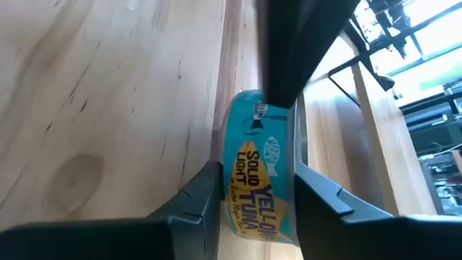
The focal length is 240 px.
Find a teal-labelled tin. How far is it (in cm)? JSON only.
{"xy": [258, 205], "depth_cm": 9.3}
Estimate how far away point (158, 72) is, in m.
0.14
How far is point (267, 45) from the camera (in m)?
0.07
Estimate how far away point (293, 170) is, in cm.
8.9
